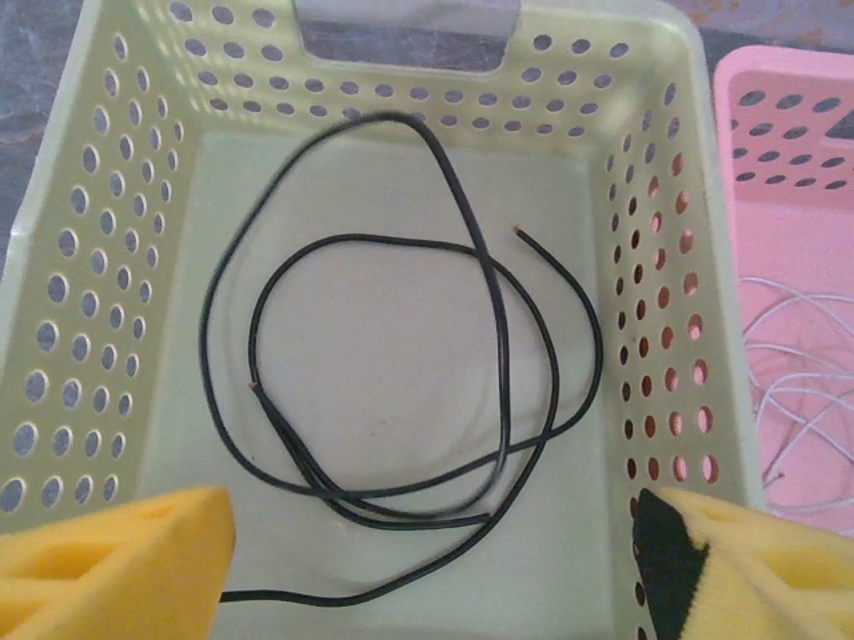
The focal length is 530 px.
How far apart sideways are the gripper tips and the pink basket at pixel 781,99, and in what direction? Right: 13.3cm.
Measured only along the gripper's pointing direction, how far away from the fingertips is the pink basket at pixel 781,99? 14.7cm.
wrist camera vertical offset from the tool axis to the pink basket at pixel 781,99 Up: 6.2cm.
